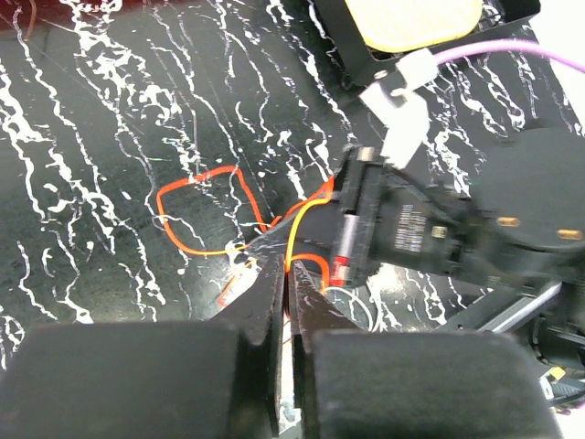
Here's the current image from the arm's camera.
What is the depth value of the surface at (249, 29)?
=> Its depth is about 42.6 centimeters.
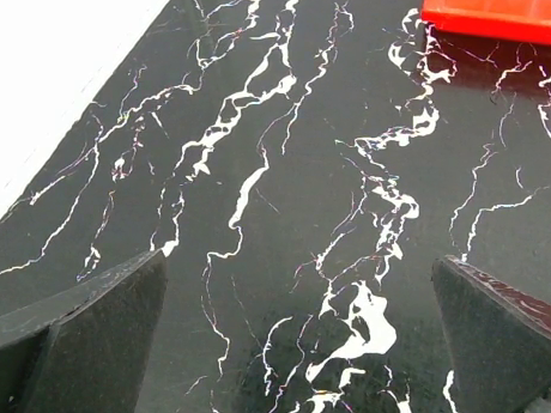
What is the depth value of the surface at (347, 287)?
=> Its depth is about 24.6 centimeters.
